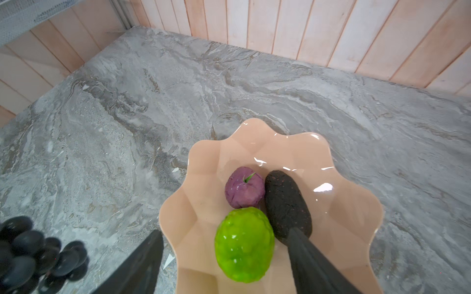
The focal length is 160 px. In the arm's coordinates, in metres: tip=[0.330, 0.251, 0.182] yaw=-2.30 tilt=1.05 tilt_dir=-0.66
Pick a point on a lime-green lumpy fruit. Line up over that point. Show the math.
Lime-green lumpy fruit: pixel (244, 240)
Spot straight below the gripper: (232, 246)
Offset right in the image ≈ 0.013 m
Offset up in the image ≈ 0.005 m
Image right, in the arm's axes = (cos(yaw), sin(yaw)) = (cos(-2.30), sin(-2.30)) = (-0.666, -0.746)
Image up, in the arm's axes = (-sin(yaw), cos(yaw)) = (0.746, -0.666)
Move = offset right × image right + offset up × image up = 0.013 × (-0.666, -0.746) + 0.005 × (0.746, -0.666) = (-0.005, -0.013) m
New position = tip + move = (0.330, 0.251) + (-0.005, -0.013) = (0.325, 0.238) m
Distance to move = √((-0.005)² + (-0.013)²) = 0.014 m
Lined up before the move (within 0.02 m)? 0.014 < 0.02, so yes
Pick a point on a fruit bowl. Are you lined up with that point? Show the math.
Fruit bowl: pixel (346, 209)
Spot straight below the gripper: (232, 246)
Offset right in the image ≈ 0.141 m
Offset up in the image ≈ 0.036 m
Image right, in the arm's axes = (cos(yaw), sin(yaw)) = (cos(-2.30), sin(-2.30)) = (-0.666, -0.746)
Image up, in the arm's axes = (-sin(yaw), cos(yaw)) = (0.746, -0.666)
Move = offset right × image right + offset up × image up = 0.141 × (-0.666, -0.746) + 0.036 × (0.746, -0.666) = (-0.067, -0.129) m
New position = tip + move = (0.330, 0.251) + (-0.067, -0.129) = (0.263, 0.122) m
Distance to move = √((-0.067)² + (-0.129)²) = 0.145 m
Lined up (within 0.02 m)? 0.145 ≥ 0.02, so no
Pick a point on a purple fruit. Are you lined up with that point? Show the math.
Purple fruit: pixel (244, 190)
Spot straight below the gripper: (232, 246)
Offset right in the image ≈ 0.016 m
Offset up in the image ≈ 0.060 m
Image right, in the arm's axes = (cos(yaw), sin(yaw)) = (cos(-2.30), sin(-2.30)) = (-0.666, -0.746)
Image up, in the arm's axes = (-sin(yaw), cos(yaw)) = (0.746, -0.666)
Move = offset right × image right + offset up × image up = 0.016 × (-0.666, -0.746) + 0.060 × (0.746, -0.666) = (0.034, -0.052) m
New position = tip + move = (0.330, 0.251) + (0.034, -0.052) = (0.364, 0.199) m
Distance to move = √(0.034² + (-0.052)²) = 0.062 m
Lined up (within 0.02 m)? 0.062 ≥ 0.02, so no
